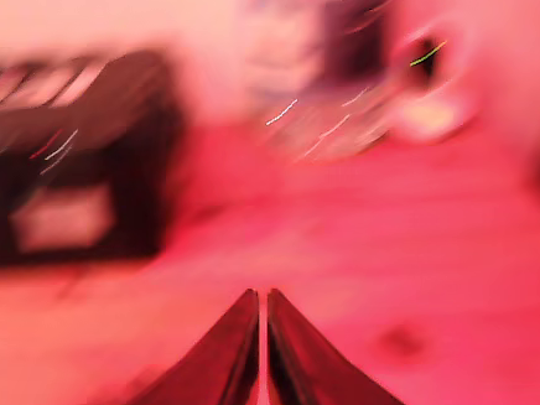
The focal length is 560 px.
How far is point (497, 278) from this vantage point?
439 mm

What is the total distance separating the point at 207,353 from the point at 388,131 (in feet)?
1.890

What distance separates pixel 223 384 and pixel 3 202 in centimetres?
41.9

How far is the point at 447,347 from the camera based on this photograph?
1.265 feet

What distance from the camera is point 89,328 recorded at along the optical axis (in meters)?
0.427

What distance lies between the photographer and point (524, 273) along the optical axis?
1.444ft

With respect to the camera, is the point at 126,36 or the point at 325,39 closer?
the point at 325,39

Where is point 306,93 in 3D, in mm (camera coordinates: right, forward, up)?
(37, 562, 110)

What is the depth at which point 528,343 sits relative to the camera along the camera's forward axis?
382 mm

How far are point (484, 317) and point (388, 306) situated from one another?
6.6 centimetres

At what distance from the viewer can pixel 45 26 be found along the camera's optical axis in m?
0.646

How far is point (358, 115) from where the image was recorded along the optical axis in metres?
0.588

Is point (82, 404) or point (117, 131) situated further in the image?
point (117, 131)

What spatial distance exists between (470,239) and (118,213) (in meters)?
0.295

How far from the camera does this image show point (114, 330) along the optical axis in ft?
1.394

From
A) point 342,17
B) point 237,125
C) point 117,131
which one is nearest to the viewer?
point 117,131

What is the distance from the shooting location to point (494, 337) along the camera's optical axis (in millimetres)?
390

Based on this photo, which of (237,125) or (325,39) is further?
(237,125)

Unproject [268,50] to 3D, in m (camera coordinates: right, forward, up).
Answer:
(-0.002, 0.558, 0.153)

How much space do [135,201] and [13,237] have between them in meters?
0.108

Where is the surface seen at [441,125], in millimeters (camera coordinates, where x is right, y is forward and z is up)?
(187, 616, 84)

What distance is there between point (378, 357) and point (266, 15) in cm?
33.4

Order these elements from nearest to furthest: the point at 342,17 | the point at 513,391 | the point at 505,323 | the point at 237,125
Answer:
the point at 513,391 → the point at 505,323 → the point at 342,17 → the point at 237,125
